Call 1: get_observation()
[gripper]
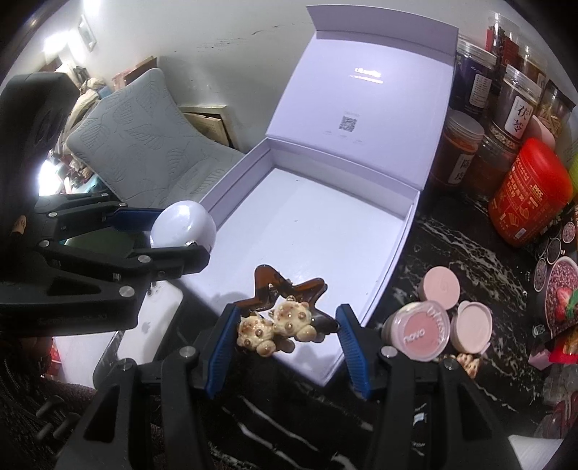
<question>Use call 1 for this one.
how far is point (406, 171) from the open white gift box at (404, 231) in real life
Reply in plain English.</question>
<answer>The distance separating the open white gift box at (404, 231) and point (406, 171) is roughly 7.2 cm.</answer>
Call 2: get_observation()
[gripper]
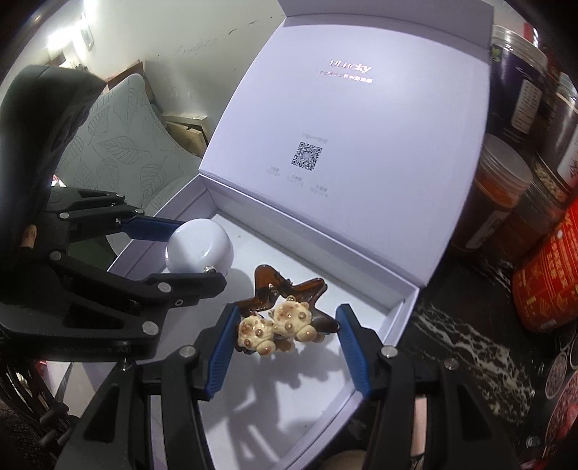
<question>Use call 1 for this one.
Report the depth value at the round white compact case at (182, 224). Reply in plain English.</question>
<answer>Along the camera's viewing axis, the round white compact case at (182, 224) is 13.7 cm out.</answer>
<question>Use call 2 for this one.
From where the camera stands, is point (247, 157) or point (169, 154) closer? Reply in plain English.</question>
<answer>Of point (247, 157) and point (169, 154), the lower depth value goes to point (247, 157).</answer>
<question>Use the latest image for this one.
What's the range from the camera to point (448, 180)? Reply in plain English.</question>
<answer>The distance from the camera to point (448, 180) is 10.6 cm.</answer>
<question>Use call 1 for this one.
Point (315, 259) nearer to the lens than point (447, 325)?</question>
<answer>nope</answer>
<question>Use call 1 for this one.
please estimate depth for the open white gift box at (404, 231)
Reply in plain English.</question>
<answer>The open white gift box at (404, 231) sits 20.9 cm from the camera.</answer>
